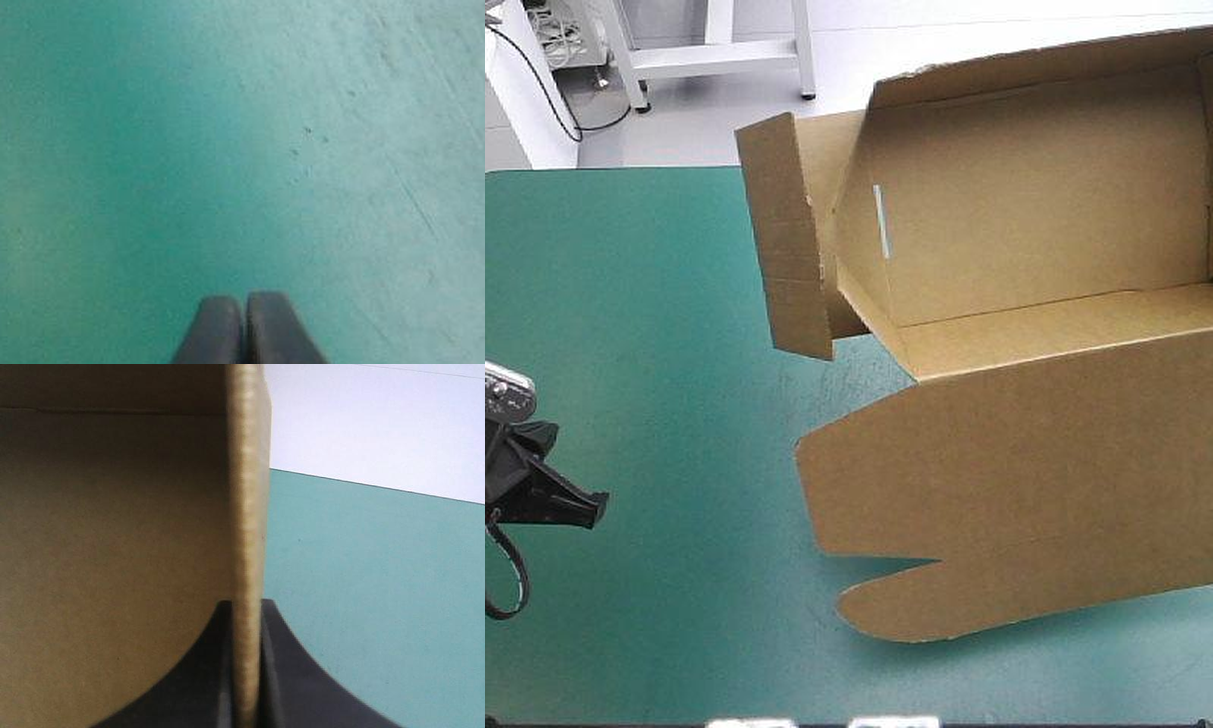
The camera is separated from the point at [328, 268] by 355 millimetres.
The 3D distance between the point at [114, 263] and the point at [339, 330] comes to 117 millimetres.
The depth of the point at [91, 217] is 393 millimetres.
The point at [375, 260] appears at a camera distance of 350 millimetres.
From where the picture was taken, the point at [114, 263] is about 380 millimetres away.
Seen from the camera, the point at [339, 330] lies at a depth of 343 millimetres.
